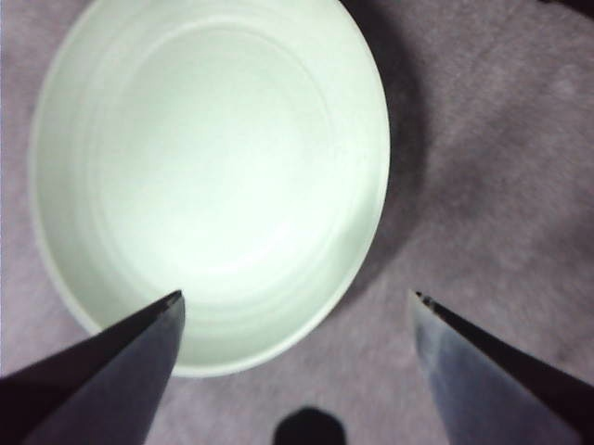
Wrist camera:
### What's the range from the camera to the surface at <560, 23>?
~16.7 centimeters.

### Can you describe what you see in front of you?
I see a pale, empty, round dish lying on a mottled grey-brown surface. My two dark gripper fingers reach in from the bottom of the view, and there are small dark shapes at the bottom edge and the top right corner.

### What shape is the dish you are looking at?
Round, with a raised rim

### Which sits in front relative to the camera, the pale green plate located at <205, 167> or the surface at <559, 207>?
The surface at <559, 207>.

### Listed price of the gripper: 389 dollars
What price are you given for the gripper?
The gripper's listed price is 389 dollars.

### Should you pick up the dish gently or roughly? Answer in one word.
Gently

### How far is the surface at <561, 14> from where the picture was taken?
~16.7 centimeters.

